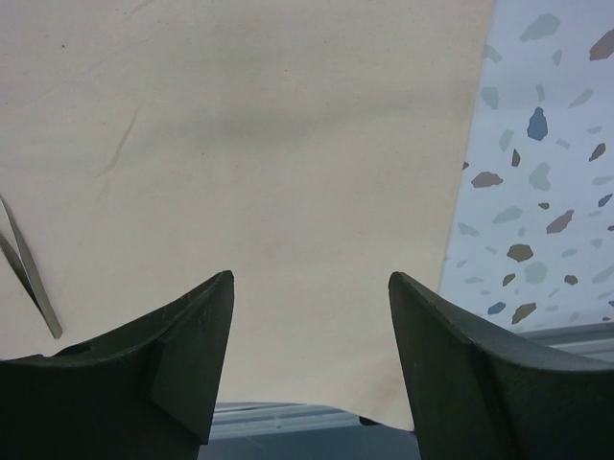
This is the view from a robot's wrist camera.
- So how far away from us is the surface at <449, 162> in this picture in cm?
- about 24 cm
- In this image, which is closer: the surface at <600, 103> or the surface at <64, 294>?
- the surface at <600, 103>
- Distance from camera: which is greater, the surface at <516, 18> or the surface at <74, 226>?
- the surface at <74, 226>
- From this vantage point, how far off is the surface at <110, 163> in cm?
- about 23 cm
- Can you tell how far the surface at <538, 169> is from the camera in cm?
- about 25 cm
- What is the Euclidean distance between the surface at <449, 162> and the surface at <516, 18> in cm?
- about 8 cm
